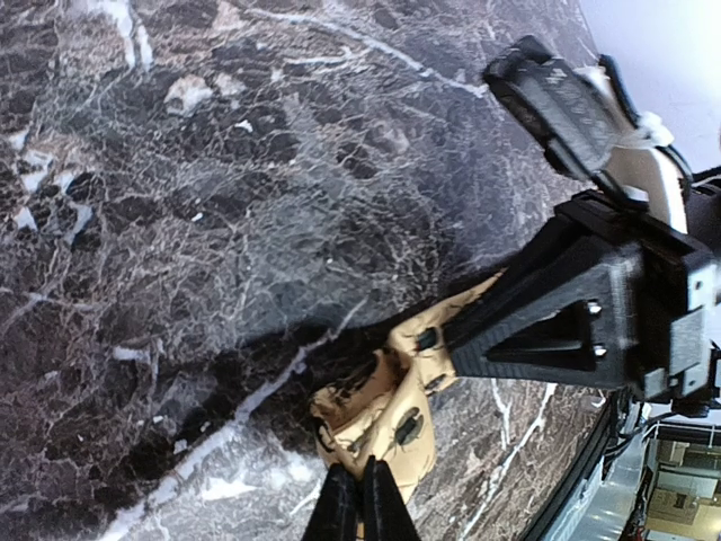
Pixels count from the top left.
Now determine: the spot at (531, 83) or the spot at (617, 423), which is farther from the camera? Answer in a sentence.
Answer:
My answer is the spot at (617, 423).
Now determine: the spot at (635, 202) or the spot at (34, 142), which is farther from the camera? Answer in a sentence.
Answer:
My answer is the spot at (635, 202).
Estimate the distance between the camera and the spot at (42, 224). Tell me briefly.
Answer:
Looks like 8.2 cm.
